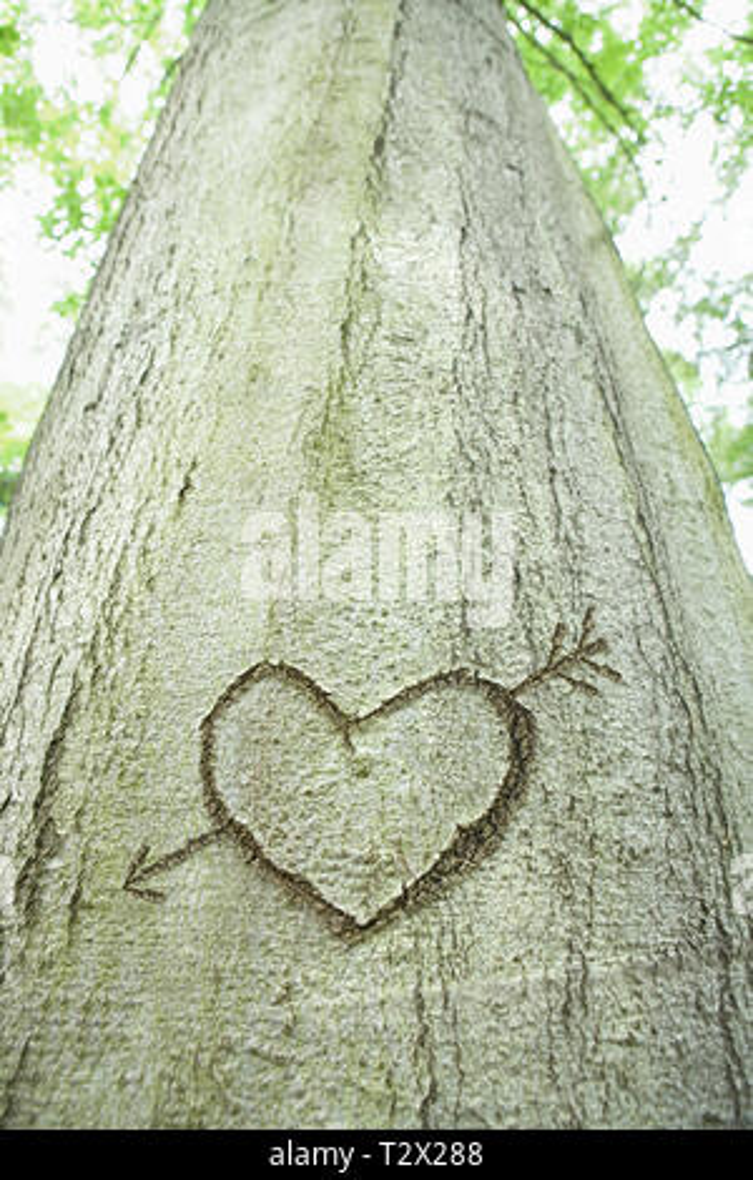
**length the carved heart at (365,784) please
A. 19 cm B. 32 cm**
A. 19 cm

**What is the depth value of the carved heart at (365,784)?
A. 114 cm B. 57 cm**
B. 57 cm

